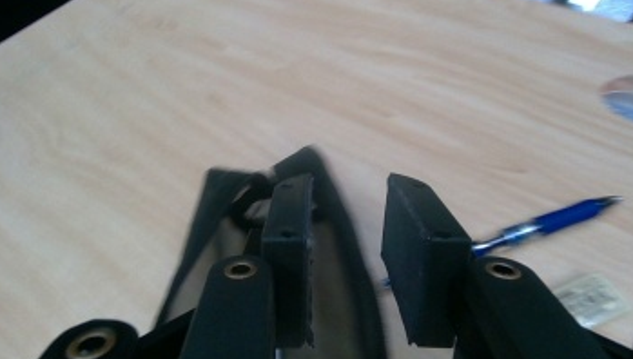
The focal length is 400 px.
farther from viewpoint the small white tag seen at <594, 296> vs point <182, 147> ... Point <182, 147>.
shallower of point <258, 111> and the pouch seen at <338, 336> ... The pouch seen at <338, 336>.
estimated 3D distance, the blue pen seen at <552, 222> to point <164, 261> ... 23.4 cm.
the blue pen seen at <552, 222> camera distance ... 22.6 cm.
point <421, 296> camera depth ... 7.9 cm.
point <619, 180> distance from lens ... 24.7 cm.
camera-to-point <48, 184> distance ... 29.7 cm.
